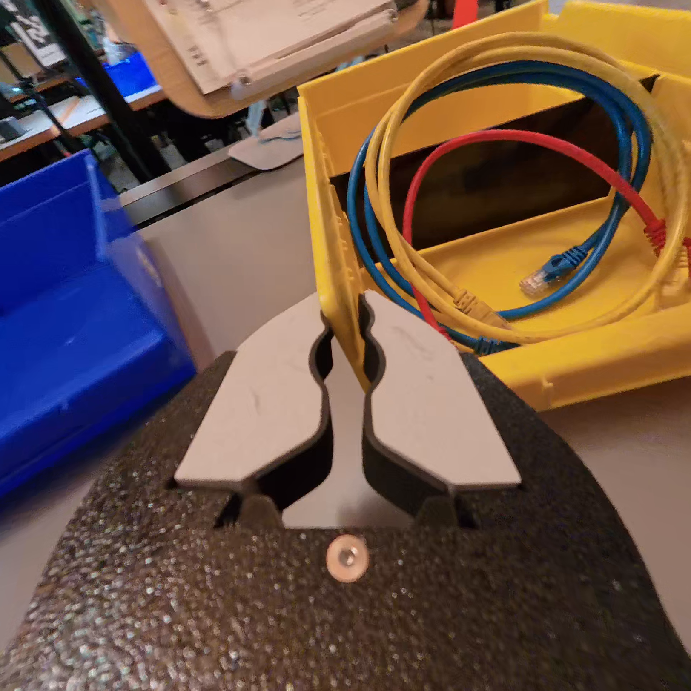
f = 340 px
the yellow bin @ (605, 361) distance from lens (mm): 124
the yellow bin @ (605, 361) → the black pole @ (74, 47) length (mm): 890
measured distance the surface at (245, 479) to the blue bin @ (30, 356) (mm): 368
